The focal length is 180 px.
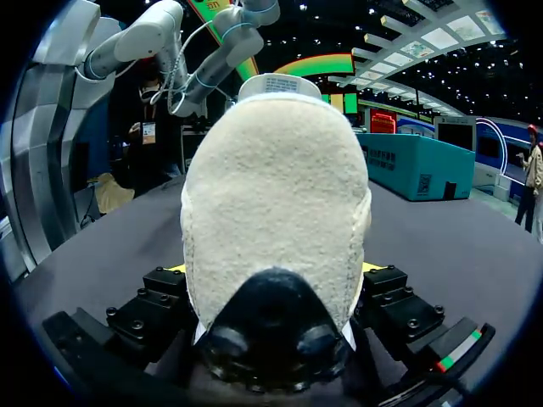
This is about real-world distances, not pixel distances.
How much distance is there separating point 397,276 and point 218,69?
50.4 centimetres

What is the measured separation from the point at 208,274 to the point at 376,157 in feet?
1.714

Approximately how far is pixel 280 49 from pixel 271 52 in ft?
1.350

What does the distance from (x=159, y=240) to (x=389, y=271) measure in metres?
0.231

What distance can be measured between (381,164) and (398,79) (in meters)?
9.094

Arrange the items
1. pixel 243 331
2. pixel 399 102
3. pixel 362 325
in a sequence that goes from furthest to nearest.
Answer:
pixel 399 102
pixel 362 325
pixel 243 331

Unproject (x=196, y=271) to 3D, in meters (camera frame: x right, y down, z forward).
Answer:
(-0.026, 0.026, 0.052)

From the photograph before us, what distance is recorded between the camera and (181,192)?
38.1cm

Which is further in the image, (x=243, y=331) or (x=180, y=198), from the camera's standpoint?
(x=180, y=198)

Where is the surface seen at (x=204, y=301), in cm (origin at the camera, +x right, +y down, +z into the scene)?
(-2.5, 3.7, 5.1)

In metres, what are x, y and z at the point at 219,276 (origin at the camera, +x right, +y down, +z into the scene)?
(-0.017, 0.025, 0.050)

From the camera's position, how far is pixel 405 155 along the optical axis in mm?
314

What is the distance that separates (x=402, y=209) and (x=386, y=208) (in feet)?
0.120

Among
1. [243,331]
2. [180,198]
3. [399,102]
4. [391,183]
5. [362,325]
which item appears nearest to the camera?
[243,331]

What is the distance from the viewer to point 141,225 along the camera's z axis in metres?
0.215

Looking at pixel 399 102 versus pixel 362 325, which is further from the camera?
pixel 399 102

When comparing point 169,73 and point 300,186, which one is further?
point 169,73

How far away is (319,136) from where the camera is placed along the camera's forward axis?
55mm

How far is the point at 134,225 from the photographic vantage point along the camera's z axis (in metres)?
0.213

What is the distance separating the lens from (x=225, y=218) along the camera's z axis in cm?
5.3

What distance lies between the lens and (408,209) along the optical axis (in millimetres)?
269

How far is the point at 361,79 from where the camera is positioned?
641.7cm

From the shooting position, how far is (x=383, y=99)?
6438 mm
